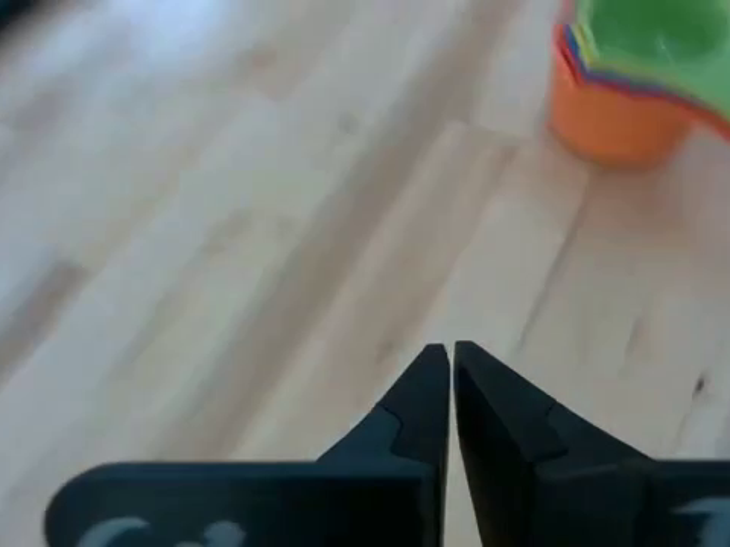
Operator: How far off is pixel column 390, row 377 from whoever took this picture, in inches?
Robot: ~9.3in
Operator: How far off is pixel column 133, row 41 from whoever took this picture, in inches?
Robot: ~14.3in
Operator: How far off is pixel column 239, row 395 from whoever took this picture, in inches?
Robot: ~9.6in
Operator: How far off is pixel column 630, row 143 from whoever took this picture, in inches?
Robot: ~9.7in
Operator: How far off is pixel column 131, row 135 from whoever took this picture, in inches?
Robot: ~12.6in
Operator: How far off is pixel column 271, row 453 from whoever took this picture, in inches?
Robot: ~9.0in
